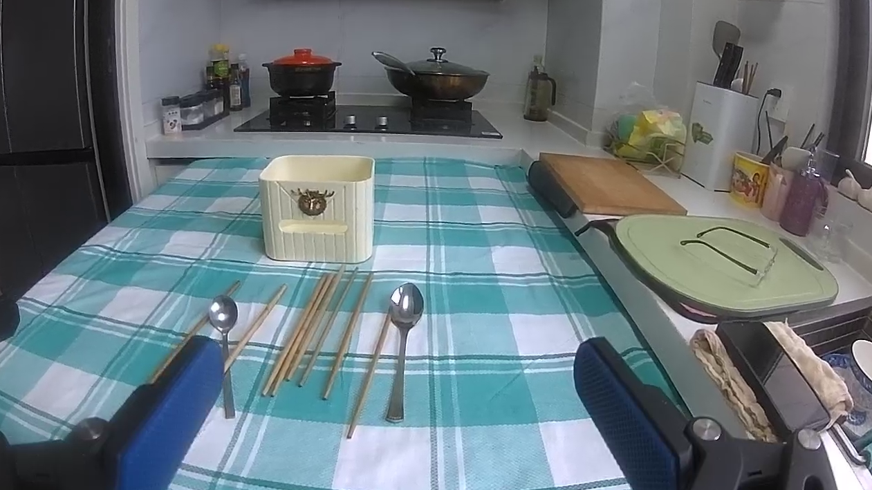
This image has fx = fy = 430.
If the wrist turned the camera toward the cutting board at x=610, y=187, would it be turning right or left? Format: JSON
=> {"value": "right"}
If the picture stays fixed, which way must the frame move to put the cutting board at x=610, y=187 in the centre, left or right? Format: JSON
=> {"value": "right"}
